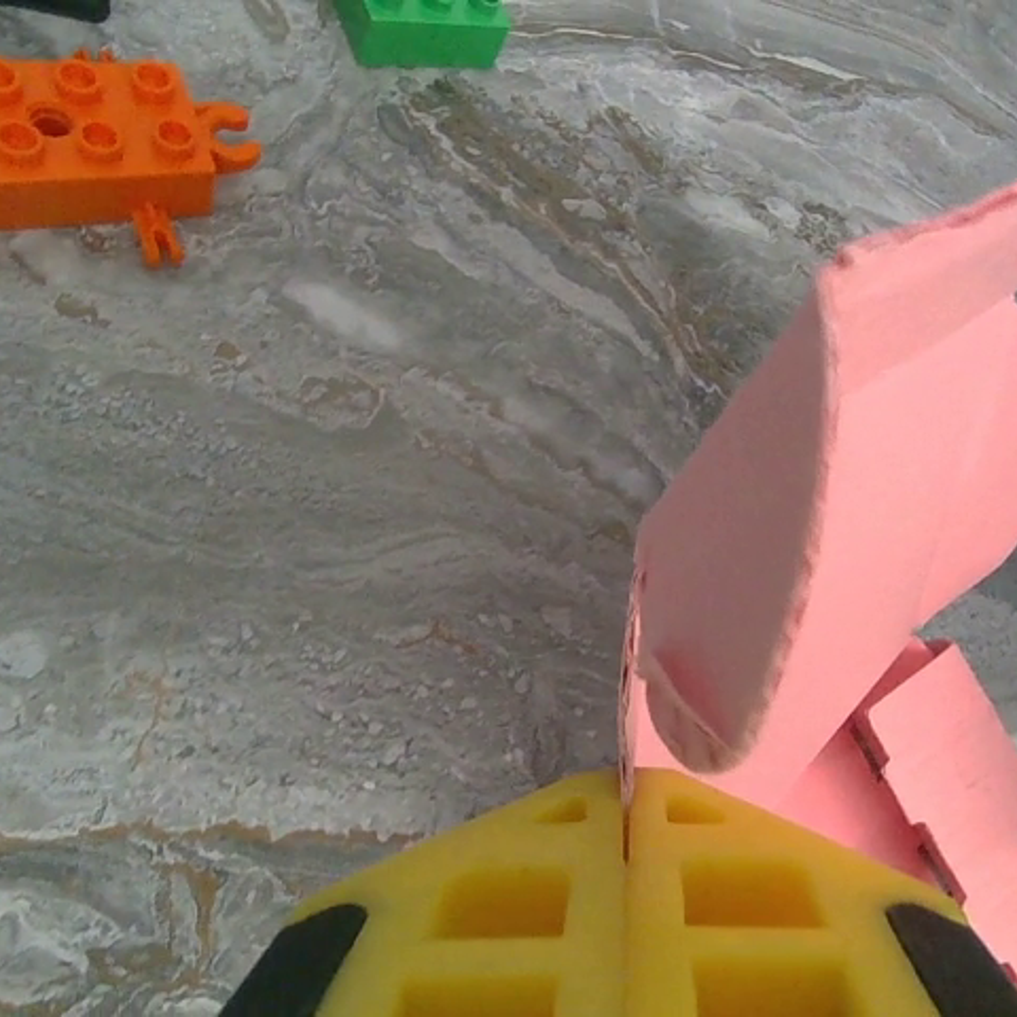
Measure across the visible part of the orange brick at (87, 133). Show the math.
Physical size ≈ 3.8 cm
Endpoints: (79, 226), (95, 59)
Size in pixels = √((95 - 79)² + (226 - 59)²) = 168 px
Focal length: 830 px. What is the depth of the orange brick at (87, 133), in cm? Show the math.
Distance = focal length · physical size / size in pixels = 830 · 3.8 / 168 = 18.8 cm
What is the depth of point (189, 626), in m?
0.191
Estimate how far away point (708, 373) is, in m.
0.289
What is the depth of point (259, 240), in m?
0.226
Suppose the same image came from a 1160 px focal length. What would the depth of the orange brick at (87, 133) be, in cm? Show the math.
Distance = focal length · physical size / size in pixels = 1160 · 3.8 / 168 = 26.2 cm
